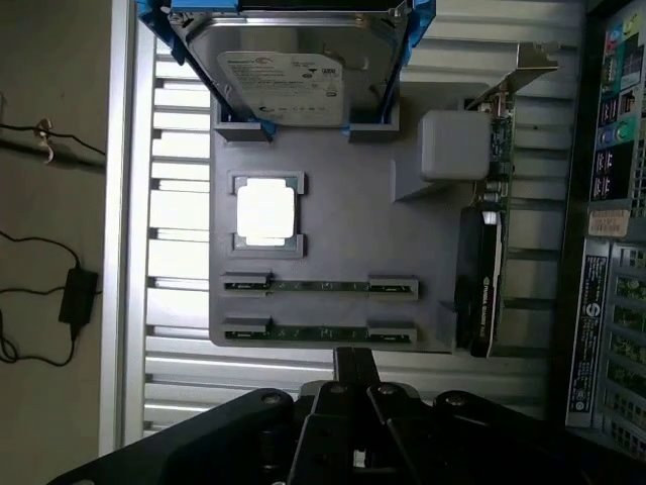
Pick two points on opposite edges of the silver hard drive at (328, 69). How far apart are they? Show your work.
Physical size ≈ 10.0 cm
Edge pixels: (201, 69), (399, 69)
Size in pixels = 399 - 201 = 198 px
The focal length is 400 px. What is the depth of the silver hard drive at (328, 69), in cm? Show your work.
Depth = focal length · physical size / size in pixels = 400 · 10.0 / 198 = 20.2 cm
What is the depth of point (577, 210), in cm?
29.0
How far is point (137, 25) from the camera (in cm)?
31.8
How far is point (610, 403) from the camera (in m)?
0.28
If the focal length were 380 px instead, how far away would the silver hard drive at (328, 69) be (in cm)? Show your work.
Depth = focal length · physical size / size in pixels = 380 · 10.0 / 198 = 19.2 cm
